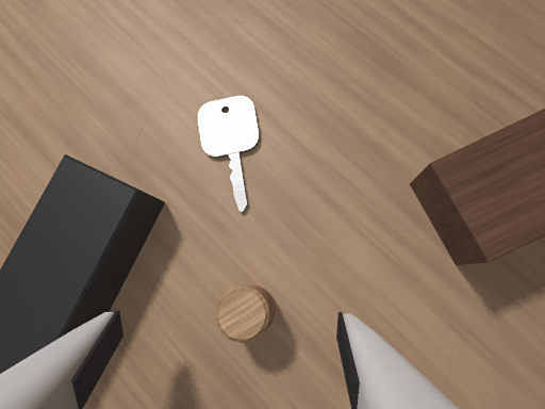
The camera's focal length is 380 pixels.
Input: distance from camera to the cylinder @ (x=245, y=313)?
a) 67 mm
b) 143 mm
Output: b) 143 mm
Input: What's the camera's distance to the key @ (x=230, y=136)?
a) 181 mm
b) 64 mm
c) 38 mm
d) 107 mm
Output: a) 181 mm
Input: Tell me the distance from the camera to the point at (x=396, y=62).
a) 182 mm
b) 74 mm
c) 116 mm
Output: a) 182 mm
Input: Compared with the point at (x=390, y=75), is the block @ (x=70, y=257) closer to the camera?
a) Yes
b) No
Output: a) Yes
